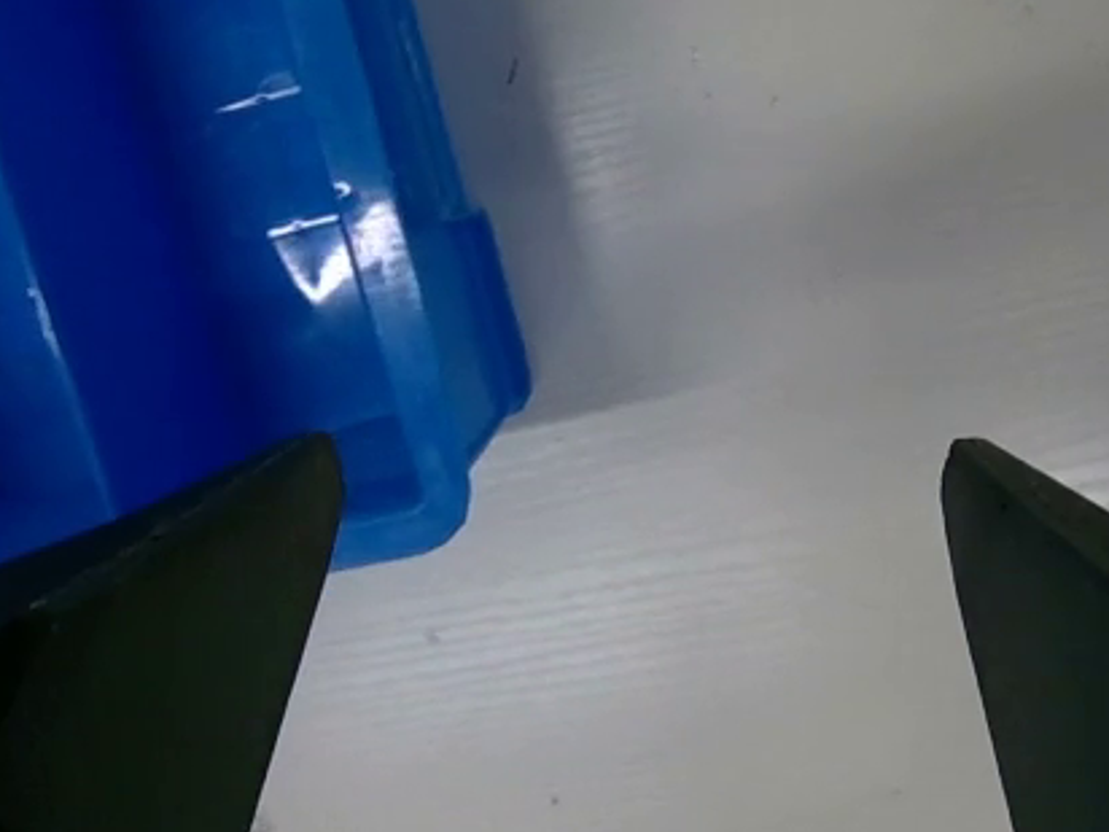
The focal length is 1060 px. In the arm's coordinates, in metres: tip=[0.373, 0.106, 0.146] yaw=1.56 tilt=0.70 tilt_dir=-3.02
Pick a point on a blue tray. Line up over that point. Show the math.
Blue tray: at (135, 222)
Spot straight below the gripper: (714, 308)
Offset right in the picture ≈ -0.145 m
Offset up in the picture ≈ 0.023 m
Picture right, in the arm's axes = (cos(yaw), sin(yaw)) = (cos(1.56), sin(1.56)) = (0.011, 1.000)
Picture up, in the arm's axes = (-sin(yaw), cos(yaw)) = (-1.000, 0.011)
Move = offset right × picture right + offset up × picture up = -0.145 × (0.011, 1.000) + 0.023 × (-1.000, 0.011) = (-0.025, -0.145) m
Target = tip + move = (0.373, 0.106) + (-0.025, -0.145) = (0.348, -0.039) m
Distance to move = √((-0.025)² + (-0.145)²) = 0.147 m
Already lined up (within 0.02 m)? 0.147 ≥ 0.02, so no
